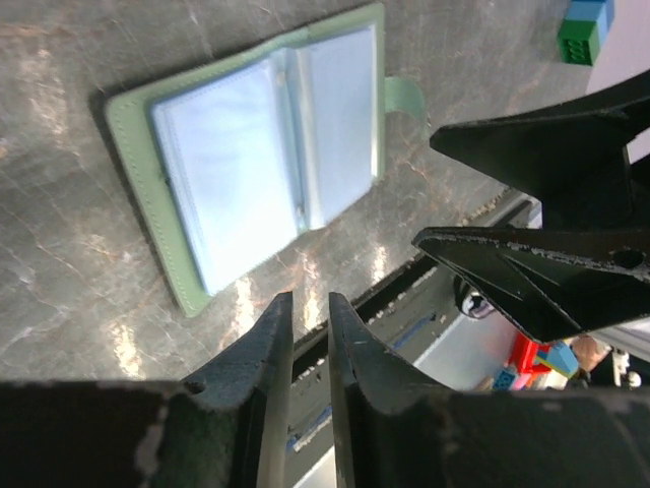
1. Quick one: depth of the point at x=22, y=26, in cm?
12.2 cm
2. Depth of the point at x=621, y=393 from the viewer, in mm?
33 mm
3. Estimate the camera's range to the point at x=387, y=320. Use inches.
15.4 in
